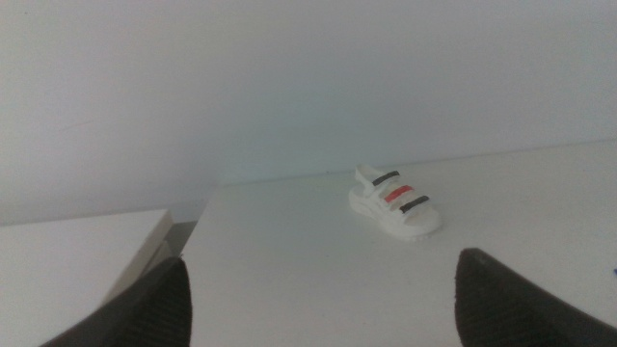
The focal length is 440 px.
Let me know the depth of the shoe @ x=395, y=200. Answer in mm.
Around 474mm.
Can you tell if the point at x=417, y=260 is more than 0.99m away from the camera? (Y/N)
N.
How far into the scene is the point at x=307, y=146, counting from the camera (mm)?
Around 647mm.
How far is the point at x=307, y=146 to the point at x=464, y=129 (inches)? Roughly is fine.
Around 9in.
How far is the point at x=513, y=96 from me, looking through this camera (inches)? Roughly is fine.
Around 24in.
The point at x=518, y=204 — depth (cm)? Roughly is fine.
Around 51cm.
